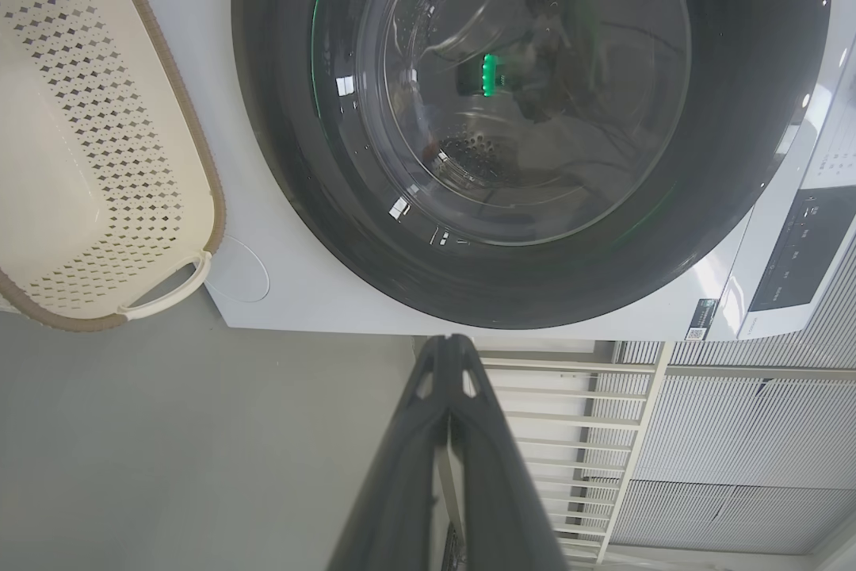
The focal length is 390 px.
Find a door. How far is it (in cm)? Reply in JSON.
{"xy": [309, 214], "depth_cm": 38.0}
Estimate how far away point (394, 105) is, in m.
0.387
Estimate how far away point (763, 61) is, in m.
0.276
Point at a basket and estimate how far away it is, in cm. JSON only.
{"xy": [119, 174], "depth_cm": 39.0}
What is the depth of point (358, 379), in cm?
108.0
